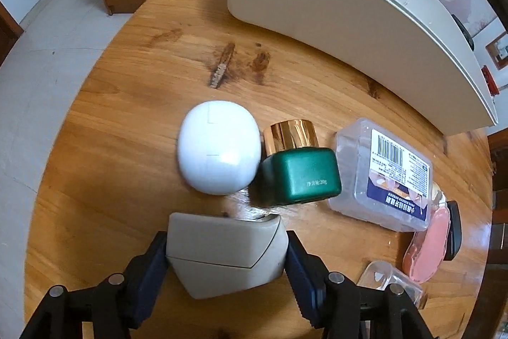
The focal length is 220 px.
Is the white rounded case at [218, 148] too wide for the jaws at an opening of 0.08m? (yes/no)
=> no
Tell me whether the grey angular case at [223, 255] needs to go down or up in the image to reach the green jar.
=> up
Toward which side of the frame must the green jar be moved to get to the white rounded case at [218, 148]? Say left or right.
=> left
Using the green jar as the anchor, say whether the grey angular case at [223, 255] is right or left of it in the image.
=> left
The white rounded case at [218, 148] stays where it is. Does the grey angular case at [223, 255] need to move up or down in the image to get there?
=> up
